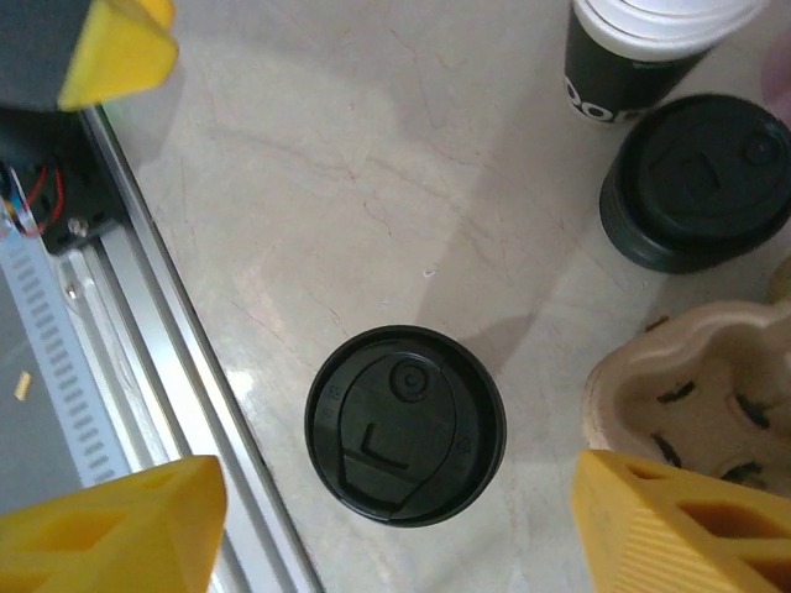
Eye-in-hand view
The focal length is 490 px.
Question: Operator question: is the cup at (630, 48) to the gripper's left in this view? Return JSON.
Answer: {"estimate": false}

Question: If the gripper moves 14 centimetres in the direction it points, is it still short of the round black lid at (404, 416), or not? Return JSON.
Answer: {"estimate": false}

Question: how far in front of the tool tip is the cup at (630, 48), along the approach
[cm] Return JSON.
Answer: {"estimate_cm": 18.4}

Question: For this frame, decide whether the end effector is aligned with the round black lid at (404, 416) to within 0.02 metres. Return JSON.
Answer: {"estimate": false}

